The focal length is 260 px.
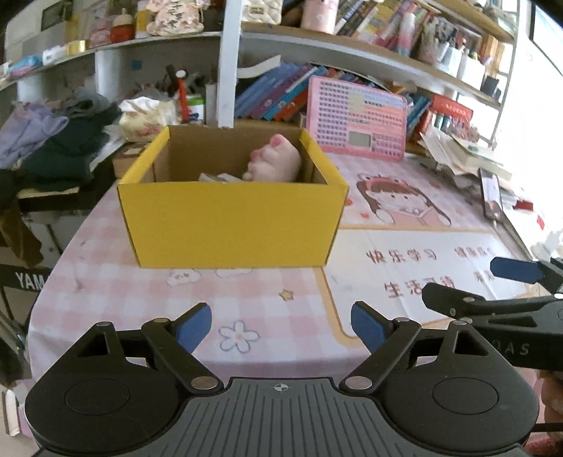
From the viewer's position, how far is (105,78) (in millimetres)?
567

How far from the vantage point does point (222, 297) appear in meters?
0.28

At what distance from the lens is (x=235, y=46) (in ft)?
1.66

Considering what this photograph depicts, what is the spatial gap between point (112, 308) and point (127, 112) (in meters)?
0.44

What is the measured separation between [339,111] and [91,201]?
659 mm

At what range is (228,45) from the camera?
502mm

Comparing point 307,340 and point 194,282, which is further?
point 194,282

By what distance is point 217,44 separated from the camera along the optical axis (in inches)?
27.89

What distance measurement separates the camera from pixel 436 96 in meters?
0.71

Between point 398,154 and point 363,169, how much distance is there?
19.5 centimetres

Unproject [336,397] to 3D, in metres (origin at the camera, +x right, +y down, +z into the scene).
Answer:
(0.013, 0.037, 0.054)

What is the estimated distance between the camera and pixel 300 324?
0.886 feet

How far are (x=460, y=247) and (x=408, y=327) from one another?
0.45 meters

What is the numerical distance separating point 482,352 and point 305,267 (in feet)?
0.91

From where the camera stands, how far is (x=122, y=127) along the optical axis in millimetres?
448

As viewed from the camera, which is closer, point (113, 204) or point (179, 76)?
point (113, 204)

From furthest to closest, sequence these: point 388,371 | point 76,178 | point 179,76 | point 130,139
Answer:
point 179,76, point 130,139, point 76,178, point 388,371

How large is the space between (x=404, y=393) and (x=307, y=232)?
25.2 centimetres

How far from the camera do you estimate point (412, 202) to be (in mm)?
532

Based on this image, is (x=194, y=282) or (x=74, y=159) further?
(x=74, y=159)

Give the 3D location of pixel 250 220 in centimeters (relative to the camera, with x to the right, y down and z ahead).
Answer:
(-3.4, -2.3, 27.4)

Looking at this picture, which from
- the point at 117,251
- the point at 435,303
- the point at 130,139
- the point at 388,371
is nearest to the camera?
the point at 388,371

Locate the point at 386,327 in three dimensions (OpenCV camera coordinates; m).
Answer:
(0.043, 0.036, 0.099)
